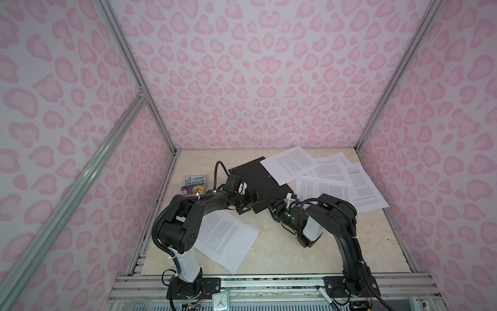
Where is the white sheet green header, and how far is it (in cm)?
(365, 191), 103.0 cm
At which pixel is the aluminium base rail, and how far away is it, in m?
(138, 290), 0.761 m
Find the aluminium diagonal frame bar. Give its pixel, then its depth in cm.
(77, 183), 59.5 cm
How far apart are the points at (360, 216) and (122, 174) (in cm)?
110.9
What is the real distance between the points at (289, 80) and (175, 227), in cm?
81.2
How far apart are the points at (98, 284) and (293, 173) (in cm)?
95.8
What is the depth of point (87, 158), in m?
0.663
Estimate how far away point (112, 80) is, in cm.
77.0
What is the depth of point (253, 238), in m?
0.877
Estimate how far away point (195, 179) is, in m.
1.053
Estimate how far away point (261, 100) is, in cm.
102.5
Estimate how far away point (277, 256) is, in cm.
82.8
